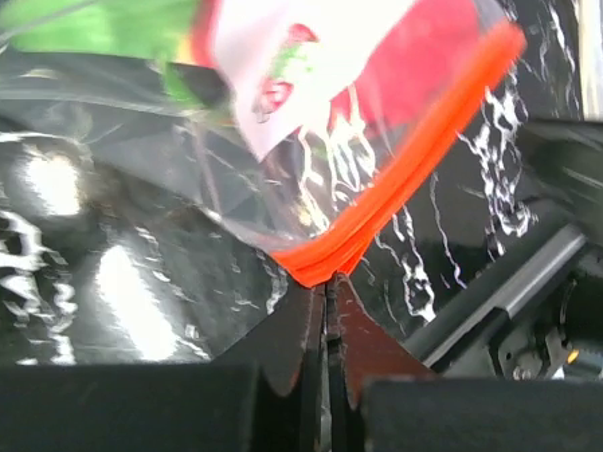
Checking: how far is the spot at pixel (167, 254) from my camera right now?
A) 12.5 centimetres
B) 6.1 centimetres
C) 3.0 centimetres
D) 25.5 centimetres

D)

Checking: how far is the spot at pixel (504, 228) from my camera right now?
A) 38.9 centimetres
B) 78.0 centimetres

A)

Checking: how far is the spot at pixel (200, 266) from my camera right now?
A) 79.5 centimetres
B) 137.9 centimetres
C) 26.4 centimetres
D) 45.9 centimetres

C)

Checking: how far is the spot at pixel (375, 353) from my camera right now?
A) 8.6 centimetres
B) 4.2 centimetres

A)

